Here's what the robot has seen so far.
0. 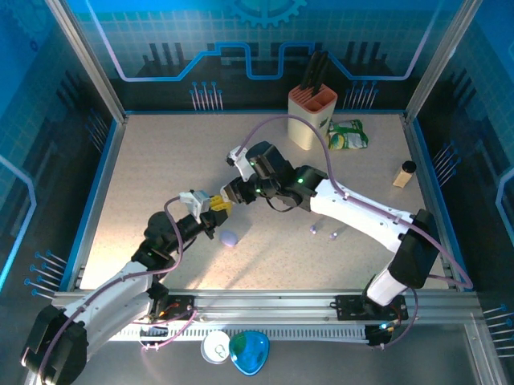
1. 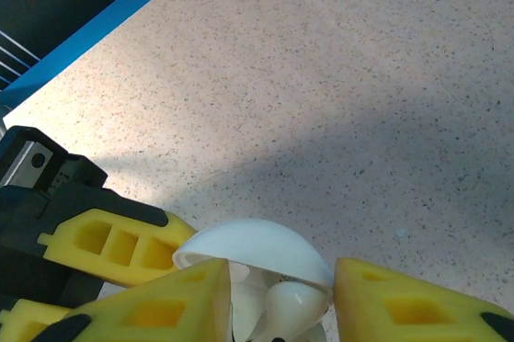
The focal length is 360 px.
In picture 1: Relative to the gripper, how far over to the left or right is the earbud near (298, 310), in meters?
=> 0.005 m to the right
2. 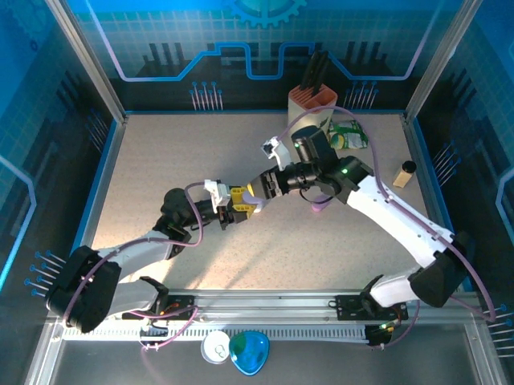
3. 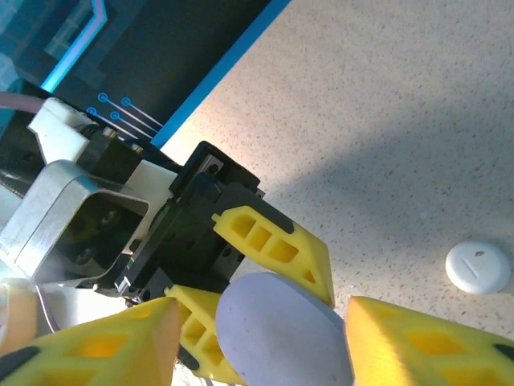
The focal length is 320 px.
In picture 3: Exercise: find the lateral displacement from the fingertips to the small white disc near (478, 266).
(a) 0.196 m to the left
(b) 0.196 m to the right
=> b
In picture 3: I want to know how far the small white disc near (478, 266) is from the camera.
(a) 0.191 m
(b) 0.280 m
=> b
